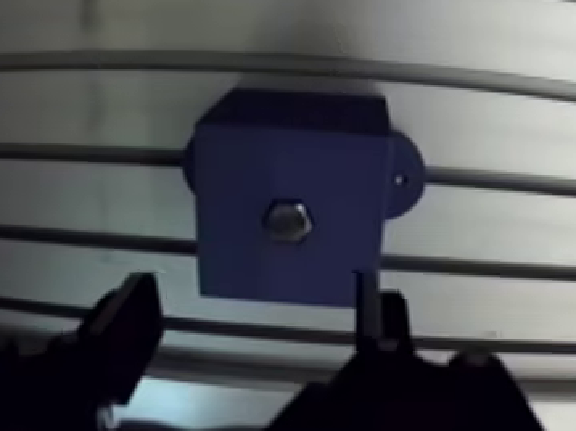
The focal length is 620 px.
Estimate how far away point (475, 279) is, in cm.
33.1
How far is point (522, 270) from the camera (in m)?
0.34
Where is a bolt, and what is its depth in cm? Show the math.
Pixel: (287, 221)
Endpoints: (264, 222), (311, 222)
Size in the image = 311 − 264 = 47 px
Actual size ≈ 1.8 cm
Depth = focal length × actual size ÷ size in the image = 620 × 1.8 ÷ 47 = 23.7 cm
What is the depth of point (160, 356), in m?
0.35
